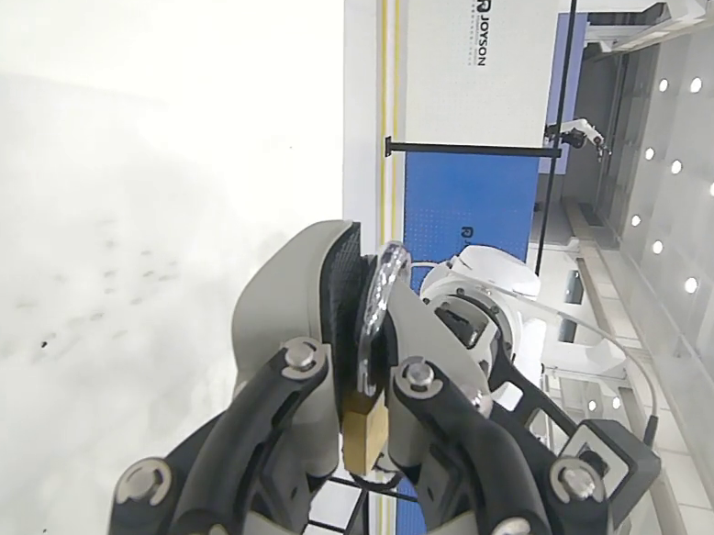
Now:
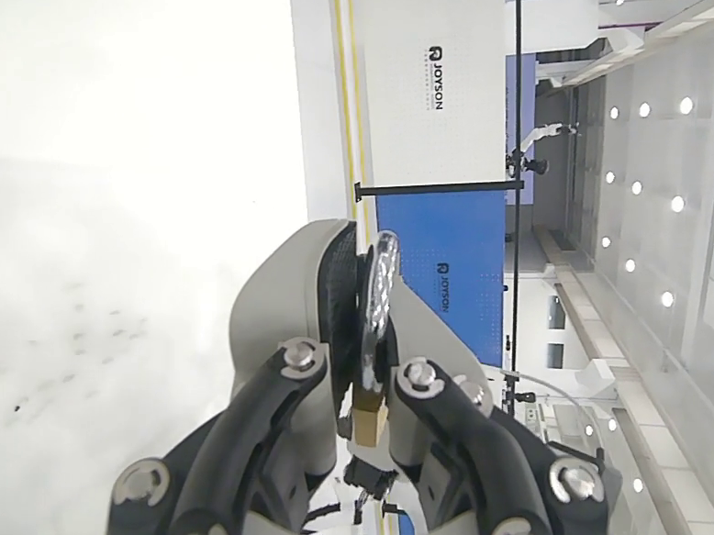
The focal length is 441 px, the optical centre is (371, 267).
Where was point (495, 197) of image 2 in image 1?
[528, 164]
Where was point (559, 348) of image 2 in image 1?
[573, 323]
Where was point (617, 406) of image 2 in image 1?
[623, 385]
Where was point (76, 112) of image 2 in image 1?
[116, 32]
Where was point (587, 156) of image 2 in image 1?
[629, 129]
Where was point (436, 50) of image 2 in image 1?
[484, 1]
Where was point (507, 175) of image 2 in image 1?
[545, 143]
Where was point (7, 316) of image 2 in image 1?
[38, 248]
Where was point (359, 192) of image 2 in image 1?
[389, 146]
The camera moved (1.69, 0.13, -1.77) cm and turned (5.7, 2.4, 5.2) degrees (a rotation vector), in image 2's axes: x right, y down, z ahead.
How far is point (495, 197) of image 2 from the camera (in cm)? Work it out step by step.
In image 1: (528, 164)
Lens distortion: small
Without the rotation = (528, 164) rotated by (-5.7, -2.4, -5.2) degrees = (497, 198)
Disparity in x = 497 - 495 = 2 px, too small to triangulate
Depth by eye ≈ 294.2 cm
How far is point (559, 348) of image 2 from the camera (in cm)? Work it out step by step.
In image 1: (573, 323)
Lens distortion: small
Without the rotation = (573, 323) rotated by (-5.7, -2.4, -5.2) degrees = (560, 349)
Disparity in x = 560 - 559 = 1 px, too small to triangulate
Depth by eye ≈ 680.6 cm
